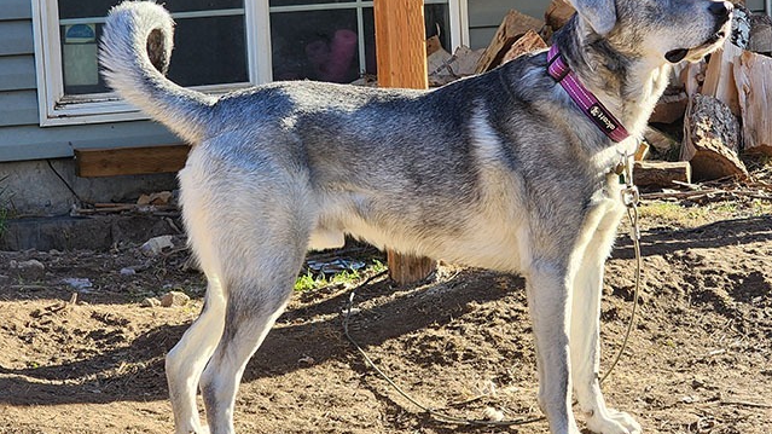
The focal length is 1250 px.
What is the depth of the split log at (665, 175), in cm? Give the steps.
Endpoints: (633, 174), (691, 174)
True size ≈ 35.1 cm
Apparent size = 691 − 633 = 58 px
Depth = focal length × true size ÷ apparent size = 1250 × 35.1 ÷ 58 = 756.5 cm
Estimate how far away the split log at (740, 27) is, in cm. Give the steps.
Endpoints: (744, 5), (739, 48)
True size ≈ 31.7 cm
Apparent size = √((744 − 739)² + (48 − 5)²) = 43 px
Depth = focal length × true size ÷ apparent size = 1250 × 31.7 ÷ 43 = 921.5 cm
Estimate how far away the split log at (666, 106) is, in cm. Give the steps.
Endpoints: (649, 122), (685, 91)
True size ≈ 32.1 cm
Apparent size = √((685 − 649)² + (122 − 91)²) = 48 px
Depth = focal length × true size ÷ apparent size = 1250 × 32.1 ÷ 48 = 835.9 cm
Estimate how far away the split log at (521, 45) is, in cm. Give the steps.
Endpoints: (501, 60), (547, 44)
True size ≈ 31.3 cm
Apparent size = √((547 − 501)² + (60 − 44)²) = 49 px
Depth = focal length × true size ÷ apparent size = 1250 × 31.3 ÷ 49 = 798.5 cm
